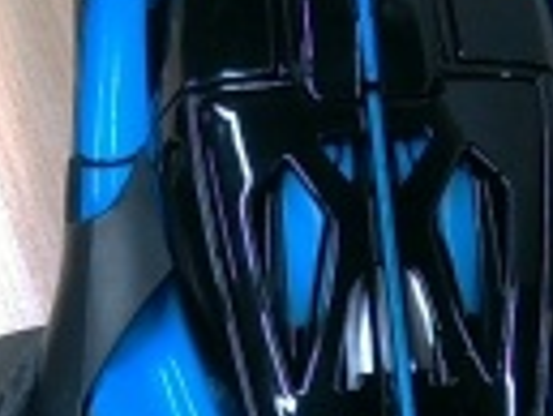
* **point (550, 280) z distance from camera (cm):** 7.4
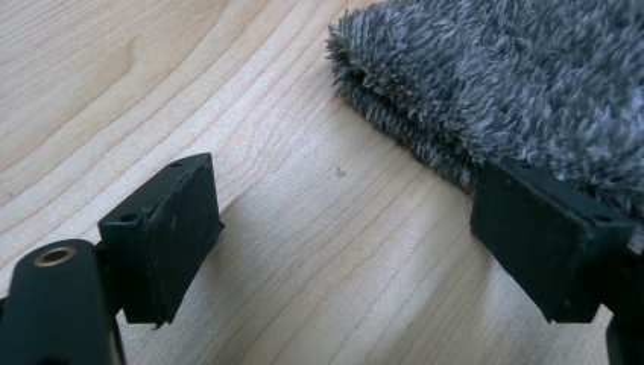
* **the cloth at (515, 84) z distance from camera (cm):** 9.9
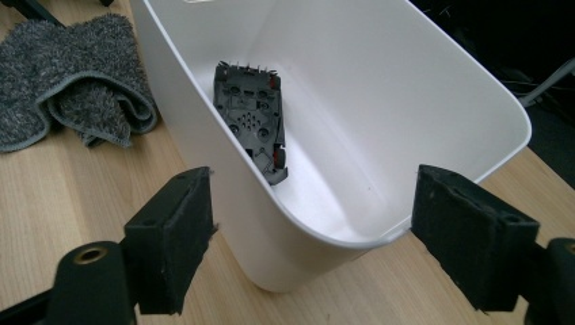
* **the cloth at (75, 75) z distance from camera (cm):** 22.5
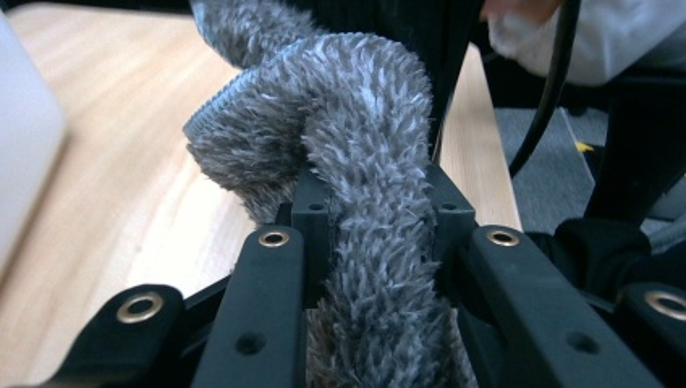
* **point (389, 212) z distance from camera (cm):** 8.6
